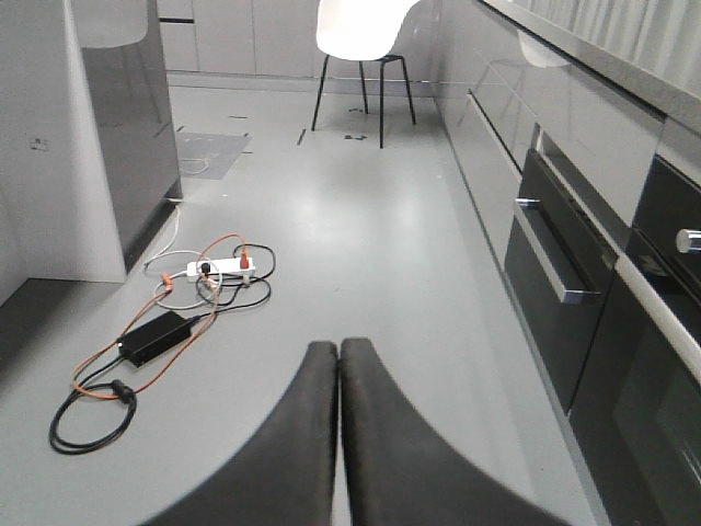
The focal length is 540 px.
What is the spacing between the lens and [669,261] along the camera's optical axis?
31.40 inches

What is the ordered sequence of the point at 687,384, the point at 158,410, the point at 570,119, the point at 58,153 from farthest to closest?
1. the point at 58,153
2. the point at 158,410
3. the point at 570,119
4. the point at 687,384

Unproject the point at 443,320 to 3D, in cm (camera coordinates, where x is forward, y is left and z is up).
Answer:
(165.0, -32.4, -24.4)

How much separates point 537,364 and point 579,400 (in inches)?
12.25

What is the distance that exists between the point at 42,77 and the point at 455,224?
1.528 metres

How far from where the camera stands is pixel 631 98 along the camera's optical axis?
0.938m

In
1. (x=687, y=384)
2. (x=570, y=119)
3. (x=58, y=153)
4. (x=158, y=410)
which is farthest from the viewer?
(x=58, y=153)

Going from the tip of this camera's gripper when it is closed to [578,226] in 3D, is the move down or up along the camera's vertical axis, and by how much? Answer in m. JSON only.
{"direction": "up", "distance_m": 0.059}

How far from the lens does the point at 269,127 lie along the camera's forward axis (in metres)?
3.235

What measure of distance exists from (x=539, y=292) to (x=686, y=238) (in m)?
0.730

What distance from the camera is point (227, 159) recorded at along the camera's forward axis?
2.769 m

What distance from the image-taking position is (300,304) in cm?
173.0

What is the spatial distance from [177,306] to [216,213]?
66.4 centimetres

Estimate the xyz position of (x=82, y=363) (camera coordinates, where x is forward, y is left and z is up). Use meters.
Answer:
(1.465, 0.681, -0.329)

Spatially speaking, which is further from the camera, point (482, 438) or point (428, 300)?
point (428, 300)

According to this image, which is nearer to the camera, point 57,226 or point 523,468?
point 523,468

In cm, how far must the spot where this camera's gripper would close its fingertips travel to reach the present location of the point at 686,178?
81.8

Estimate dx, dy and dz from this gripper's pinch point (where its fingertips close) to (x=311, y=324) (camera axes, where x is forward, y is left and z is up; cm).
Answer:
(151.9, 7.6, -22.6)

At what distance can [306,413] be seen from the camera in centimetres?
8.9

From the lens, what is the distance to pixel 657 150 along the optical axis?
842 mm

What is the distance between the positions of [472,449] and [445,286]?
66.1cm

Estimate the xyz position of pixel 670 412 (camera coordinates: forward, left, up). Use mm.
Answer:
(797, -489, -252)

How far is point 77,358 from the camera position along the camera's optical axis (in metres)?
1.482

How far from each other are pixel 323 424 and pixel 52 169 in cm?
176.1

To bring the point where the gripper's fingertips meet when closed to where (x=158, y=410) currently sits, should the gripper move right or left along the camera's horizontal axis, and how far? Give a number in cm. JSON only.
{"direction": "left", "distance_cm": 43.7}

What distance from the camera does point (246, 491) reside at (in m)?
0.067
